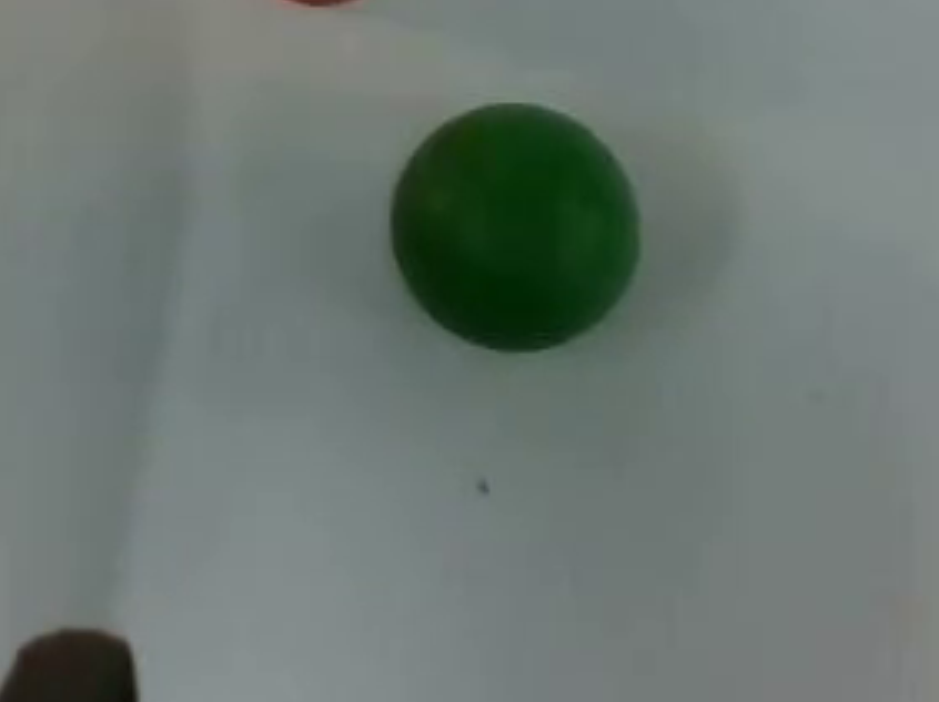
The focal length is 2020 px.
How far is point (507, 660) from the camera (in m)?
0.361
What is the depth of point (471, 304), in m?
0.355
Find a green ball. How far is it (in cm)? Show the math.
Position in the image: (514, 204)
Opposite edges: (460, 116), (570, 336)
Span in the image = √((570 - 460)² + (336 - 116)²) = 246 px
Actual span ≈ 4.3 cm
Depth = focal length · actual span / span in the image = 2020 · 4.3 / 246 = 35.3 cm
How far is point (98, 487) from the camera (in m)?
0.373
